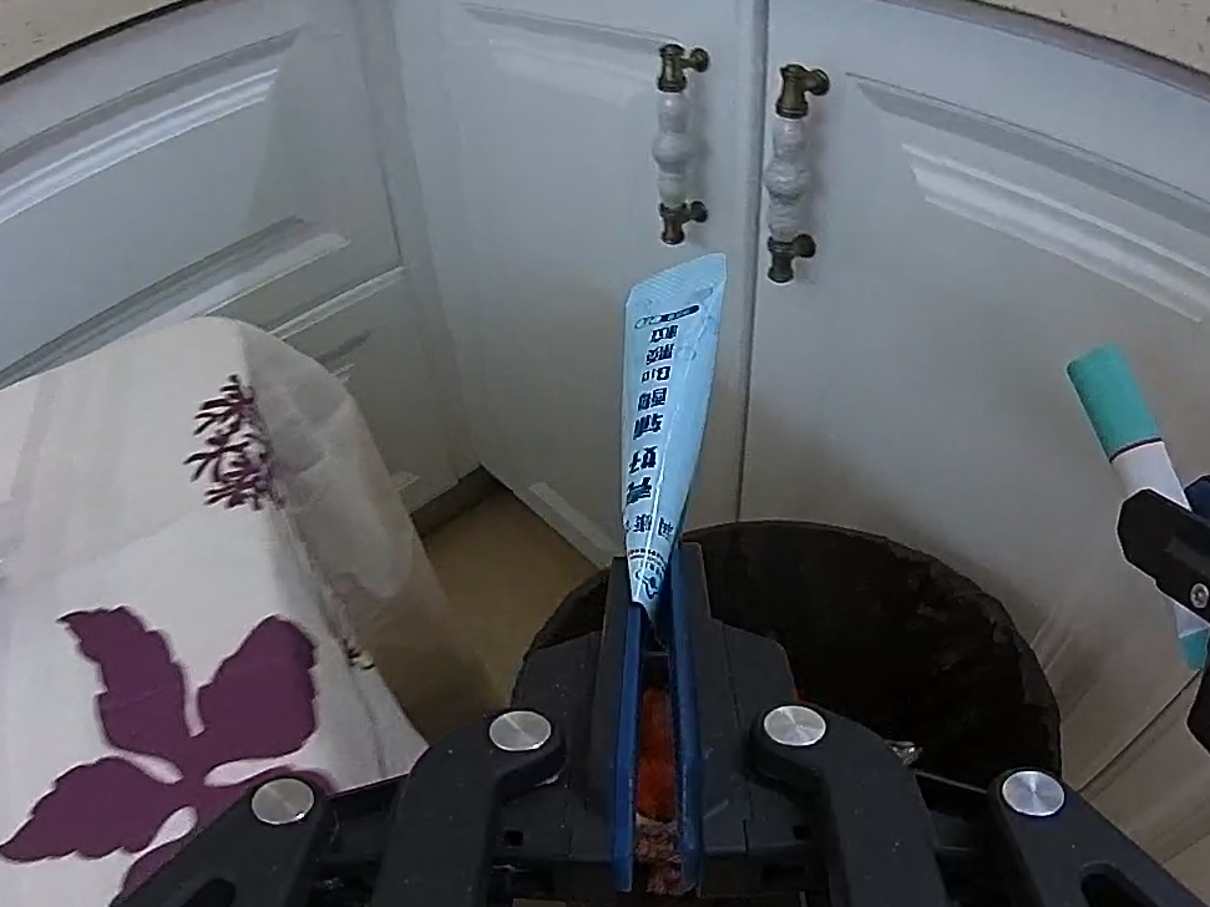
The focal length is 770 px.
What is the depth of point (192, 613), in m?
0.18
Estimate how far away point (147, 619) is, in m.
0.18
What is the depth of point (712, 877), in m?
0.06
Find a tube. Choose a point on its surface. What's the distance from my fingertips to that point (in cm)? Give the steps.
Where the fingertips would meet: at (652, 588), depth ≈ 13.1 cm
Tube: at (674, 309), depth ≈ 15.3 cm
Forward = object depth − fingertip depth = 15.3 − 13.1 = 2.2 cm
Right of the fingertips ≈ 0.4 cm
Down from the fingertips ≈ -5.1 cm
Straight-line distance = √(forward² + right² + down²) = √(2.2² + 0.4² + (-5.1)²) = 5.6 cm
